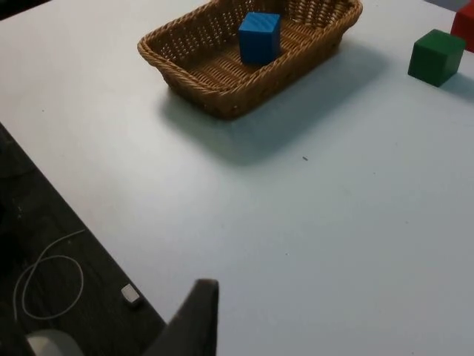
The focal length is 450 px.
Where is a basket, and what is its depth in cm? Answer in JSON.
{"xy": [195, 52], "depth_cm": 69.1}
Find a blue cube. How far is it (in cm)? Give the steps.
Location: (259, 31)
Endpoints: (239, 38), (279, 38)
Size in the image = 279 - 239 = 40 px
Real size: about 5.7 cm
Distance = focal length * real size / size in the image = 450 * 5.7 / 40 = 64.1 cm
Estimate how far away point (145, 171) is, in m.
0.551
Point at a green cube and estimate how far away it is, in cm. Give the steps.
Location: (437, 55)
Endpoints: (426, 82), (444, 32)
Size in the image = sqrt((444 - 426)^2 + (82 - 32)^2) = 53 px
Real size: about 6.9 cm
Distance = focal length * real size / size in the image = 450 * 6.9 / 53 = 58.6 cm
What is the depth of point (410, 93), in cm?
61.4
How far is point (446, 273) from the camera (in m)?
0.430
